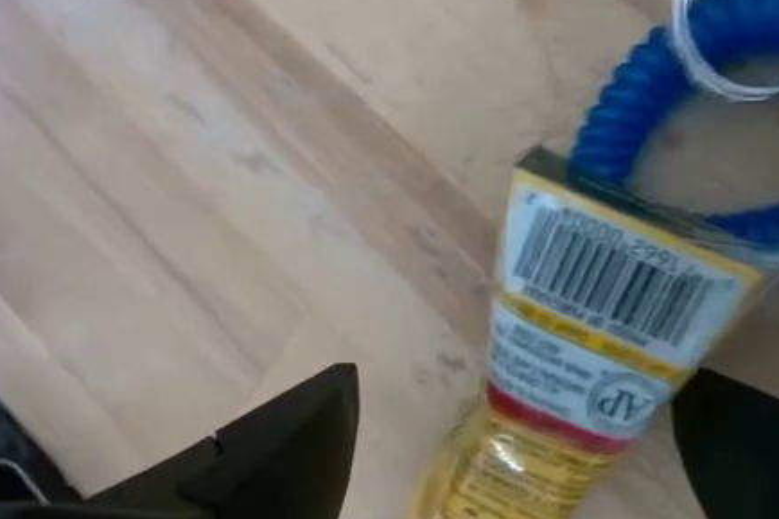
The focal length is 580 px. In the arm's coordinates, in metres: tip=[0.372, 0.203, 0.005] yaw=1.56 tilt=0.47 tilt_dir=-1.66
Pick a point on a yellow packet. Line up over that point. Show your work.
Yellow packet: at (573, 365)
Spot straight below the gripper: (515, 385)
Gap right in the picture ≈ 0.016 m
Gap up in the picture ≈ 0.016 m
Picture right, in the arm's axes = (cos(yaw), sin(yaw)) = (cos(1.56), sin(1.56)) = (0.011, 1.000)
Picture up, in the arm's axes = (-sin(yaw), cos(yaw)) = (-1.000, 0.011)
Move = gap right × picture right + gap up × picture up = 0.016 × (0.011, 1.000) + 0.016 × (-1.000, 0.011) = (-0.016, 0.016) m
New position = tip + move = (0.372, 0.203) + (-0.016, 0.016) = (0.356, 0.219) m
Distance to move = √((-0.016)² + 0.016²) = 0.023 m
Lined up to begin with (within 0.02 m)? 0.023 ≥ 0.02, so no
